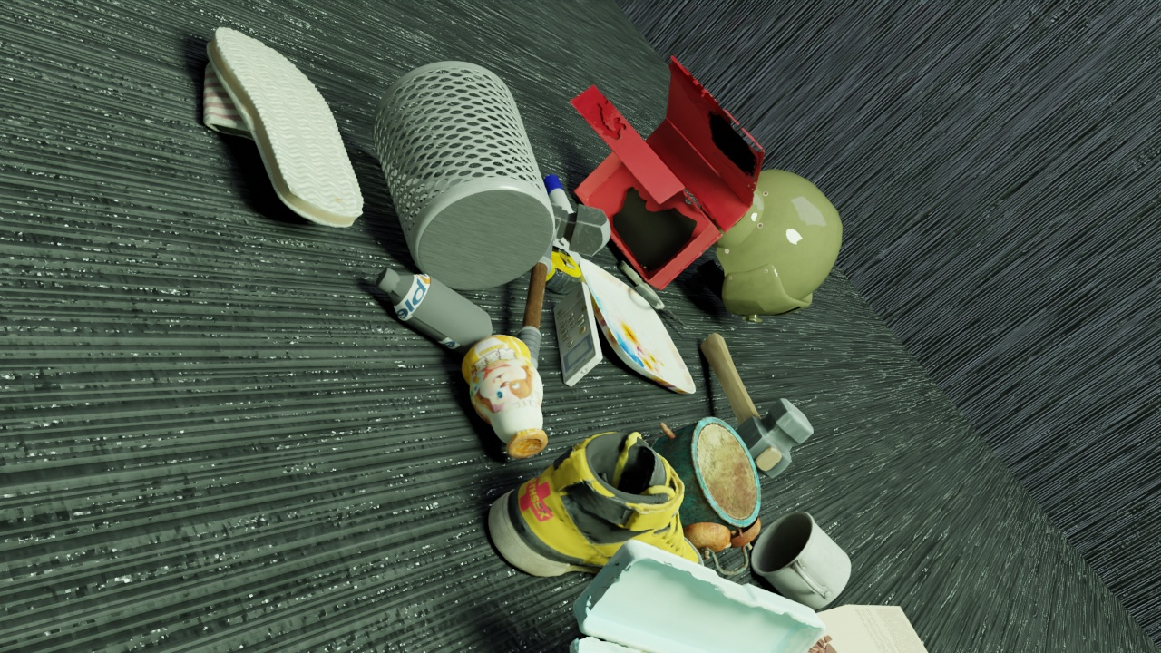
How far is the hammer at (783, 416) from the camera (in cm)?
110.0
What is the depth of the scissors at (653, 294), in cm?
121.0
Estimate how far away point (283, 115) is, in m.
0.721
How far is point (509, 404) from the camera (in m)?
0.684
